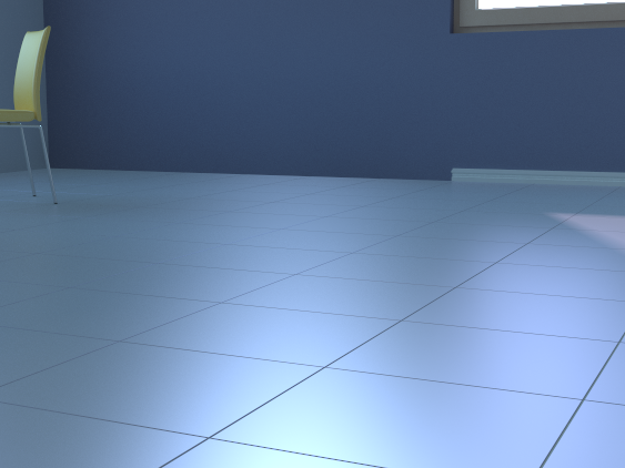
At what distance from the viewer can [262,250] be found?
106 inches

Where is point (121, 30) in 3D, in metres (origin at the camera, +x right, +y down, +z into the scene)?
(-1.09, -1.16, 5.55)

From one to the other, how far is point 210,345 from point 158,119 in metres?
4.00

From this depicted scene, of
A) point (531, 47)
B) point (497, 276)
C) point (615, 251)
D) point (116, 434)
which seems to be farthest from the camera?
point (531, 47)

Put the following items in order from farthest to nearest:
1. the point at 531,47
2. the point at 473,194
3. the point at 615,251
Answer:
the point at 531,47
the point at 473,194
the point at 615,251

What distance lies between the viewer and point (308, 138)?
5147mm

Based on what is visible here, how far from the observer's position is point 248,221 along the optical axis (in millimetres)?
3325

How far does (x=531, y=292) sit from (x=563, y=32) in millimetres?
2735

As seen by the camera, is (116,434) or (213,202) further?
(213,202)

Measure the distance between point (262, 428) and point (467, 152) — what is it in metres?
3.70

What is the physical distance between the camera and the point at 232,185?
4.65 meters

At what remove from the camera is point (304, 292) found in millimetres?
2119

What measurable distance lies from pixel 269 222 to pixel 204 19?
7.73ft

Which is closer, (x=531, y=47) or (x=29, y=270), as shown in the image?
(x=29, y=270)

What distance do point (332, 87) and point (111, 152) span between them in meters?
1.44

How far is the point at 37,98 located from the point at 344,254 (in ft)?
5.77

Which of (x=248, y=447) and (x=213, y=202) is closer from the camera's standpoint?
(x=248, y=447)

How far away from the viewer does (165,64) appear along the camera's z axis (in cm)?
545

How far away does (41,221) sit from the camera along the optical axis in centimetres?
335

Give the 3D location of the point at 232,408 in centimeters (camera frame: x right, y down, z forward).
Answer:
(-11, 24, 133)

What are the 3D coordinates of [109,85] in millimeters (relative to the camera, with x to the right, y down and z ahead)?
(-1172, -855, 5628)

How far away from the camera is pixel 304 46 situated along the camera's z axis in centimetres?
509

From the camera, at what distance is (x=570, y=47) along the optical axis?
4542mm
